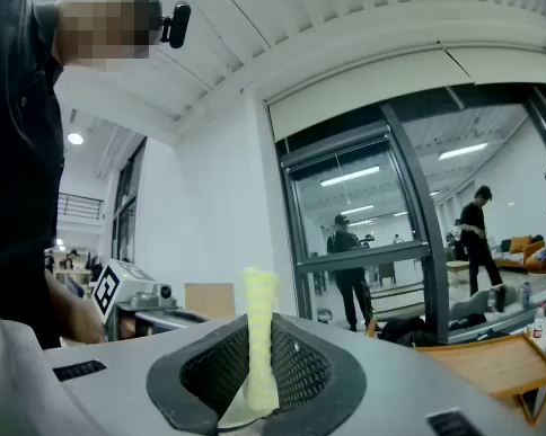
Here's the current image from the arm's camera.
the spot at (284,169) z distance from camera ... 53.9 in
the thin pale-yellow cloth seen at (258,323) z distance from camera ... 3.6 in
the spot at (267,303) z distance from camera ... 3.9 in
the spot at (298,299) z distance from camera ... 44.3 in
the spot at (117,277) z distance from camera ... 6.2 in
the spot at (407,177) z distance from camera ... 36.4 in
